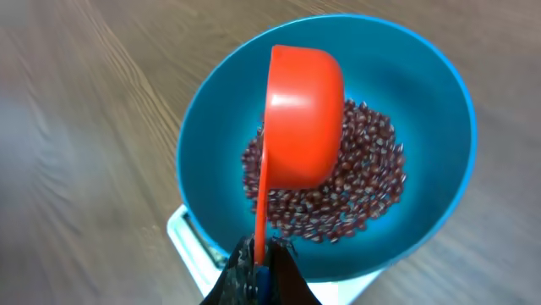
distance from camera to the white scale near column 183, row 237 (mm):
248
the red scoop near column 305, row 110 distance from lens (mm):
98
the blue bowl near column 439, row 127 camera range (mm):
158
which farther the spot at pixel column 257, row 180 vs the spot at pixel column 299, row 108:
spot at pixel column 257, row 180
